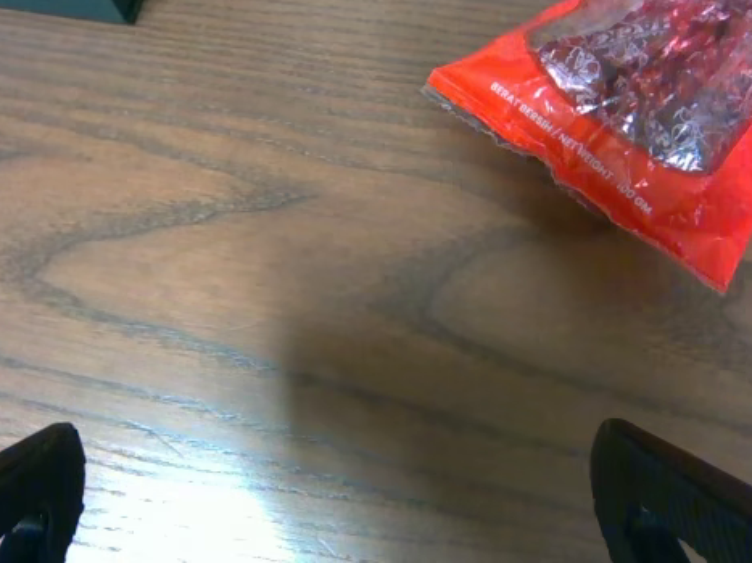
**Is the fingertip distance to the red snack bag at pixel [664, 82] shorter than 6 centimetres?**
no

